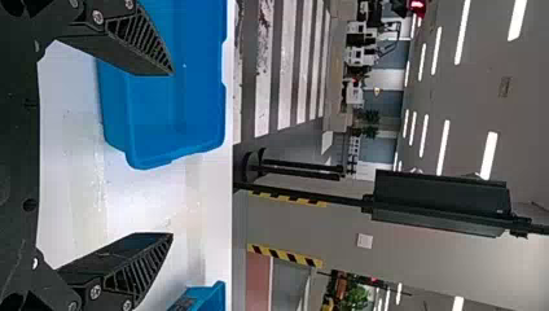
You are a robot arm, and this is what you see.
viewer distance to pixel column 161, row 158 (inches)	16
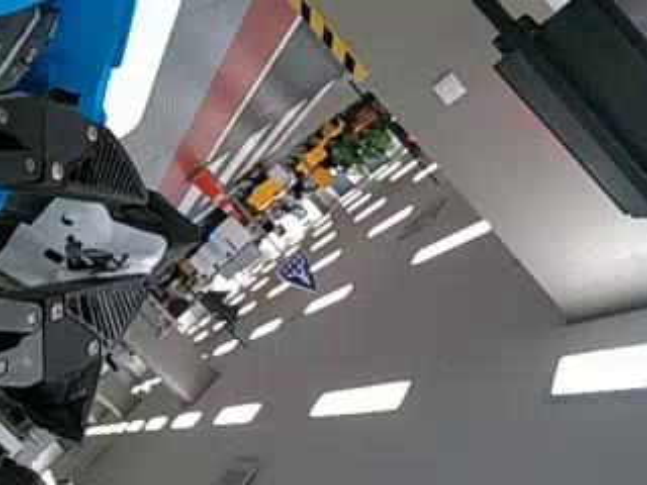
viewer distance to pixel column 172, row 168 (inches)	169
